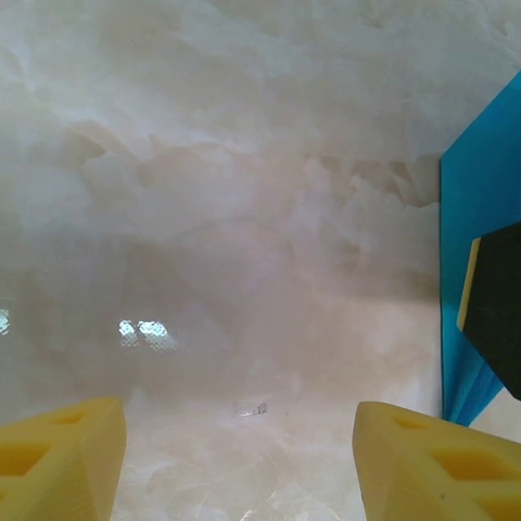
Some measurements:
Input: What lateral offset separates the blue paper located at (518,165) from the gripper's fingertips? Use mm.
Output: 144 mm right.
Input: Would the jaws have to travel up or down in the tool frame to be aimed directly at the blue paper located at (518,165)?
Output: Up.
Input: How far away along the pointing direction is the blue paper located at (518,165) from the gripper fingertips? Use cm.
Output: 15 cm.
